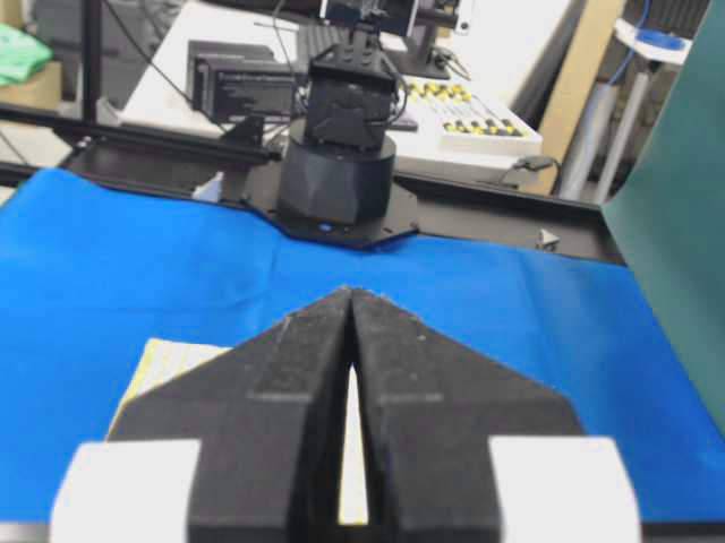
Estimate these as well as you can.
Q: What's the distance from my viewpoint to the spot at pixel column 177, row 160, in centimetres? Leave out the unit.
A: 94.8
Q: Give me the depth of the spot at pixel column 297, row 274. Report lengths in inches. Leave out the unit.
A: 28.3
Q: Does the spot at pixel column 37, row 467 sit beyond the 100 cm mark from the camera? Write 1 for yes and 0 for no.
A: 0
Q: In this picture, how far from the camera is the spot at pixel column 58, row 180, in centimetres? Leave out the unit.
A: 81.4
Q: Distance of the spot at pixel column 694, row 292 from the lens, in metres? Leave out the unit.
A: 0.649
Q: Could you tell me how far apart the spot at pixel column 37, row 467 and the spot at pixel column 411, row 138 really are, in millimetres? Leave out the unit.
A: 825
